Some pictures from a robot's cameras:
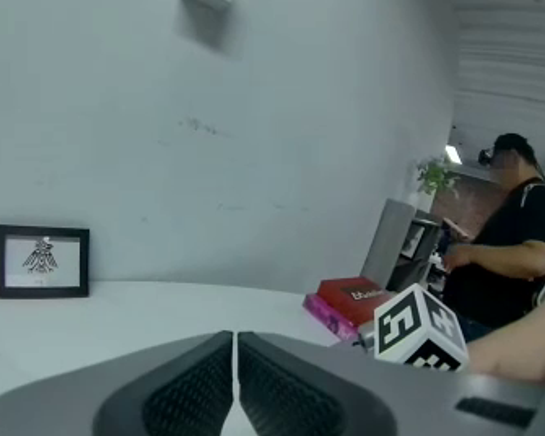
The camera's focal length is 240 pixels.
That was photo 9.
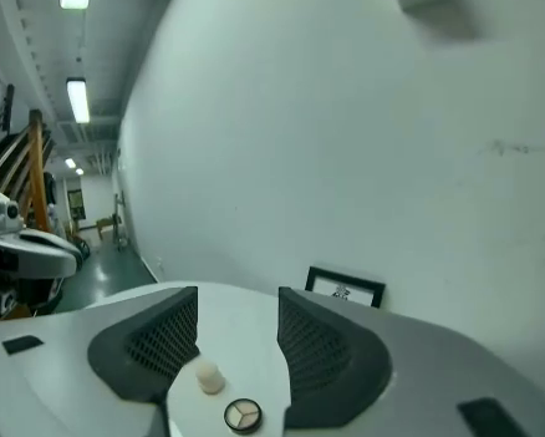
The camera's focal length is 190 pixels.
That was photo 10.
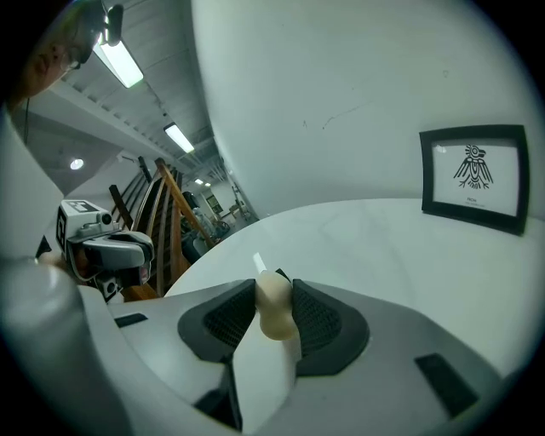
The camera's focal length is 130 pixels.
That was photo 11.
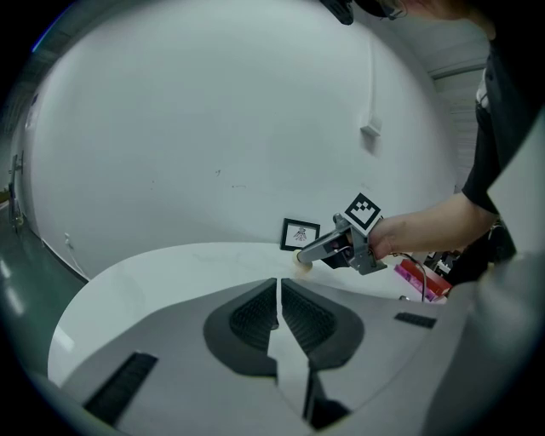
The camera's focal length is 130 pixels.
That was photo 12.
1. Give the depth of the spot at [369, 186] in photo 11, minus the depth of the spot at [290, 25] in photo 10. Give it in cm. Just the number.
-4.9
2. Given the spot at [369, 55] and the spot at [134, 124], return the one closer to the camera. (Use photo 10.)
spot at [369, 55]
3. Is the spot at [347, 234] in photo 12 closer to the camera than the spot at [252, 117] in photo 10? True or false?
True
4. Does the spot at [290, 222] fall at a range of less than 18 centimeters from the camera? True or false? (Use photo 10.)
False
